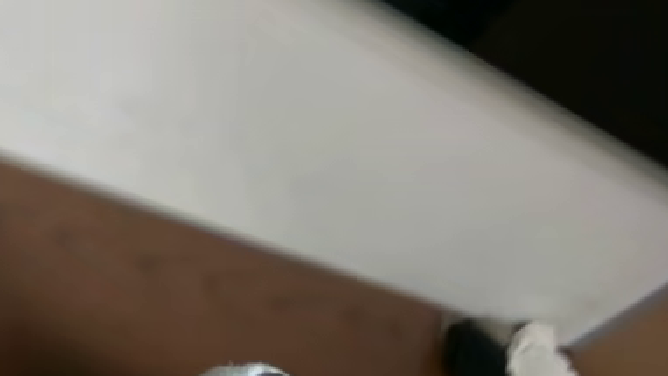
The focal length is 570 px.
Along the viewing direction, how far away is the point at 462,67?
[A] 72 centimeters
[B] 37 centimeters
[A]
Estimate the camera's range to the point at 233,289.
[A] 48 centimeters
[B] 30 centimeters
[C] 76 centimeters
[D] 122 centimeters
[C]
Is it more than 50 centimeters from the camera to the point at 583,310?
[A] No
[B] Yes
[B]
